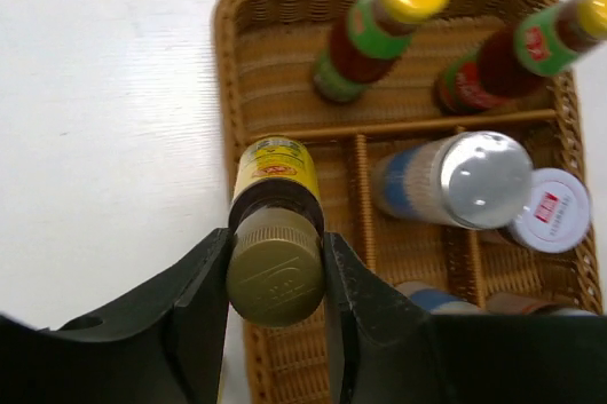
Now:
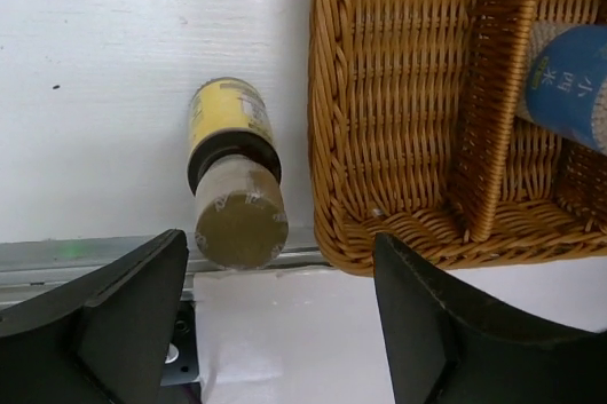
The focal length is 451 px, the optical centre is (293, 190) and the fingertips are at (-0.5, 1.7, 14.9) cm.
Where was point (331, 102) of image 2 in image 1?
[256, 363]
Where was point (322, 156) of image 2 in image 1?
[255, 400]
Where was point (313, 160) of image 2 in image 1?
[251, 403]
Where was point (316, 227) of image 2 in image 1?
out of view
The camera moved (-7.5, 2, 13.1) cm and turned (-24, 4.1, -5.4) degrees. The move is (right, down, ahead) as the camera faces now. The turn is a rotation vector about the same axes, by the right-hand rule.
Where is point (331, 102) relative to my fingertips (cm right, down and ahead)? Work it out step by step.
In image 1: (256, 363)
Lens distortion: small
Without the rotation = (256, 363) rotated by (24, -4.1, 5.4) degrees = (220, 162)
Disparity in x = 220 − 331 = -111 px
Pixels from centre = 220 − 293 = -73 px
Depth = (focal length × move right − pixels from centre × move ahead) / disparity = (451 × (-7.5) − (-73) × 13.1) / (-111) = (-3382.5 − (-956.3)) / (-111) = -2426.2 / (-111) = 21.9 cm
Right of the camera = (x − centre x) × depth / focal length = (331 − 293) × 21.9 / 451 = 1.8 cm
Down from the camera = (y − centre y) × depth / focal length = (102 − 190) × 21.9 / 451 = -4.3 cm
From the fingertips = (right, down, depth) − fingertips = (1.8, -4.3, 21.9) − (-0.5, 1.7, 14.9) = (2.3, -6.0, 7.0) cm
Between the fingers? no
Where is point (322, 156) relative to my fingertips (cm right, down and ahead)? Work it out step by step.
In image 1: (255, 400)
Lens distortion: small
Without the rotation = (255, 400) rotated by (24, -4.1, 5.4) degrees = (217, 193)
Disparity in x = 217 − 322 = -105 px
Pixels from centre = 217 − 293 = -76 px
Depth = (focal length × move right − pixels from centre × move ahead) / disparity = (451 × (-7.5) − (-76) × 13.1) / (-105) = (-3382.5 − (-995.6)) / (-105) = -2386.9 / (-105) = 22.7 cm
Right of the camera = (x − centre x) × depth / focal length = (322 − 293) × 22.7 / 451 = 1.5 cm
Down from the camera = (y − centre y) × depth / focal length = (156 − 190) × 22.7 / 451 = -1.7 cm
From the fingertips = (right, down, depth) − fingertips = (1.5, -1.7, 22.7) − (-0.5, 1.7, 14.9) = (2.0, -3.4, 7.8) cm
Between the fingers? no
